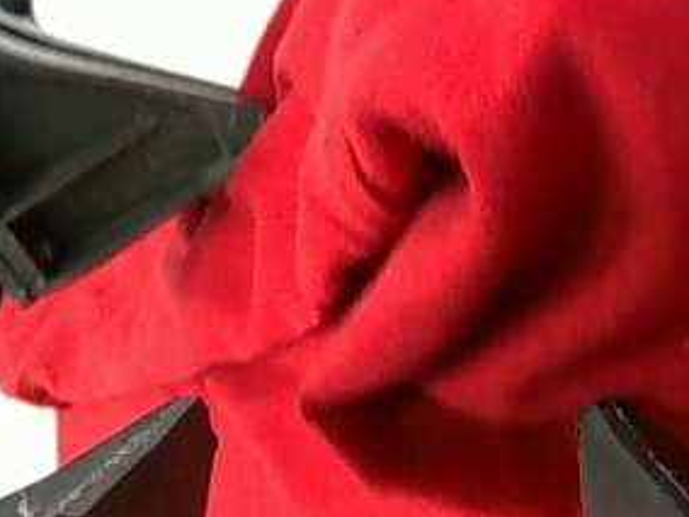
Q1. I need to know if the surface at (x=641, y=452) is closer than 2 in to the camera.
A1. no

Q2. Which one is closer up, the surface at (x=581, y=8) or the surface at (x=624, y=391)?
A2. the surface at (x=581, y=8)

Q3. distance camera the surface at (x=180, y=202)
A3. 11.0 in

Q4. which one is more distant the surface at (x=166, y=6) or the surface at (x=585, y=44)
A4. the surface at (x=166, y=6)

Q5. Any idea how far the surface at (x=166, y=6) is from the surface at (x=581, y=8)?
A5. 11.7 in

